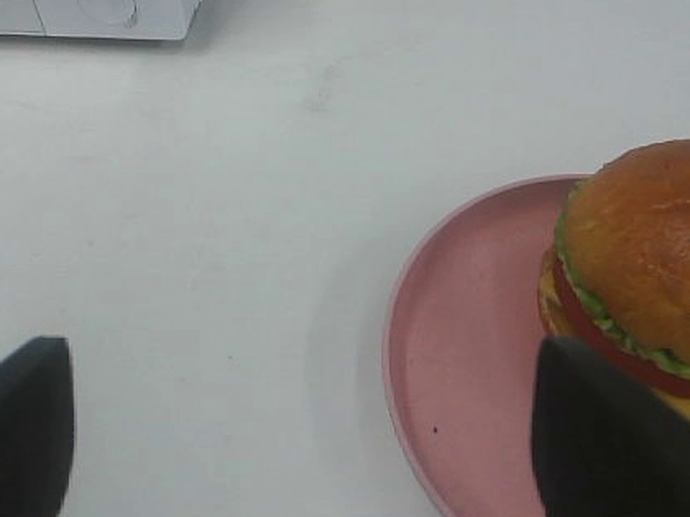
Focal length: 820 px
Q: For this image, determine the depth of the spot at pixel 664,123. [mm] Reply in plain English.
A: Relative to the camera, the spot at pixel 664,123 sits at a depth of 492 millimeters.
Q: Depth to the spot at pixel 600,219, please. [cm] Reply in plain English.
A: Looking through the camera, the spot at pixel 600,219 is about 33.7 centimeters away.
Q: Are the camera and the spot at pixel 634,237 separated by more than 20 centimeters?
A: Yes.
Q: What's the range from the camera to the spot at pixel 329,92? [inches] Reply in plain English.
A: Seen from the camera, the spot at pixel 329,92 lies at a depth of 20.0 inches.
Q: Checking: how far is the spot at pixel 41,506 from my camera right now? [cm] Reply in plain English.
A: The range from the camera to the spot at pixel 41,506 is 10.6 centimeters.
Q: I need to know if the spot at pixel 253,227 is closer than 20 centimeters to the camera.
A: No.
